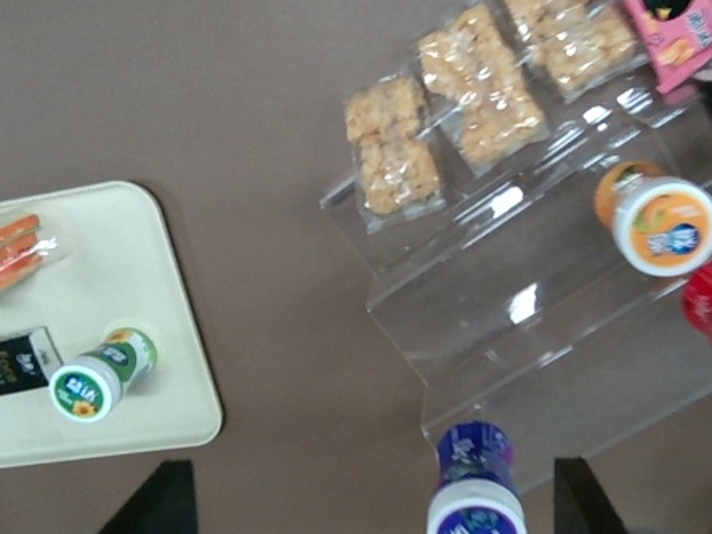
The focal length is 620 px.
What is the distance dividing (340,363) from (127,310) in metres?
0.206

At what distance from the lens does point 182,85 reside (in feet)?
1.735

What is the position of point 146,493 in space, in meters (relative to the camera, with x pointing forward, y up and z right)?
(0.129, -0.045, -0.041)

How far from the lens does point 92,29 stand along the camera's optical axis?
52.8cm

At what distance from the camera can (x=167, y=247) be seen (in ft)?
1.882

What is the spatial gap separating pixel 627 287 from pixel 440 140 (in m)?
0.206

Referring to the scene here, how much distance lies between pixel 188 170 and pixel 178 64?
0.290 ft

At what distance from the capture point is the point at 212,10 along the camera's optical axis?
504mm

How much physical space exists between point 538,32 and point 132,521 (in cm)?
41.4

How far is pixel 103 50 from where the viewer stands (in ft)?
1.745

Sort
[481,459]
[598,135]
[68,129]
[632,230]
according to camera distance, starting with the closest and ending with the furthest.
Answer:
1. [632,230]
2. [481,459]
3. [598,135]
4. [68,129]

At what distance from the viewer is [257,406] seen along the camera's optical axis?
0.613 metres

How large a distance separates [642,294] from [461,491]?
26.9 cm

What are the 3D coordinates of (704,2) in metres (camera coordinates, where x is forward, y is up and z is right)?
(0.378, 0.174, 0.228)

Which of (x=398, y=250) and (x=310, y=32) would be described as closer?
(x=310, y=32)

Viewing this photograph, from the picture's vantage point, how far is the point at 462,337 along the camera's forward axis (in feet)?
1.804

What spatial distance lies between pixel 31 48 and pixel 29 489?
1.489 feet

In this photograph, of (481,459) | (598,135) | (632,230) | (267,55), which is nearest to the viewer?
(632,230)

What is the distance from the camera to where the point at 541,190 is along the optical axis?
492 millimetres

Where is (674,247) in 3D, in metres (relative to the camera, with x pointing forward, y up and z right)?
(0.329, 0.011, 0.178)

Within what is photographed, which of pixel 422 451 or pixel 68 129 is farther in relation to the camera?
pixel 422 451

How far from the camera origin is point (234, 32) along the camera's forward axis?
507 millimetres

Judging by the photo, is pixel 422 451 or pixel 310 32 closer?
pixel 310 32
